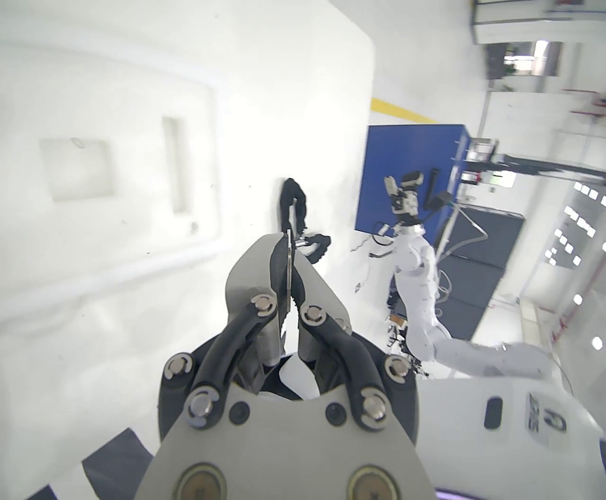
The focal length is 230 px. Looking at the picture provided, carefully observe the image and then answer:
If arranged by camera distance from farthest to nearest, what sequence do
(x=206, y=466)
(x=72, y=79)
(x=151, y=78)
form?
1. (x=151, y=78)
2. (x=72, y=79)
3. (x=206, y=466)

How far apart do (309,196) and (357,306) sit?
285.5 cm

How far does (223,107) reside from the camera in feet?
0.932

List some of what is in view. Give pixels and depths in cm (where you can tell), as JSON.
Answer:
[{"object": "tray", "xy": [212, 142], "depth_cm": 28.4}, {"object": "chain lock", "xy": [296, 212]}, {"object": "key", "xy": [287, 272]}]

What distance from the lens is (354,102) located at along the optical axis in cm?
52.9

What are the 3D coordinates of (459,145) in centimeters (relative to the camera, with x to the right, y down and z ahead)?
(53.4, -33.9, 68.0)

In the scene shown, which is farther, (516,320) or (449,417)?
(516,320)

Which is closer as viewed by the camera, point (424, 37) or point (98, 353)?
point (98, 353)

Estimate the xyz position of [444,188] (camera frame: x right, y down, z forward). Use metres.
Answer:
(0.507, -0.213, 0.723)

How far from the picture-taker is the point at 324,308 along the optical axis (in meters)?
0.093

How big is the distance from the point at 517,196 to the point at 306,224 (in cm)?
631.0

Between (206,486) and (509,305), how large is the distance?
24.123 feet

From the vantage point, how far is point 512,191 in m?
4.514

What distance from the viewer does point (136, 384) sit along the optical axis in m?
0.292

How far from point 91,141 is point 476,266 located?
163.70 inches

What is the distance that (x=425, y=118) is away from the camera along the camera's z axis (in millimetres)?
2827

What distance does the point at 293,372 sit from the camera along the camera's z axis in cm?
59.9

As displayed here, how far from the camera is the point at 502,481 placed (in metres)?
0.247
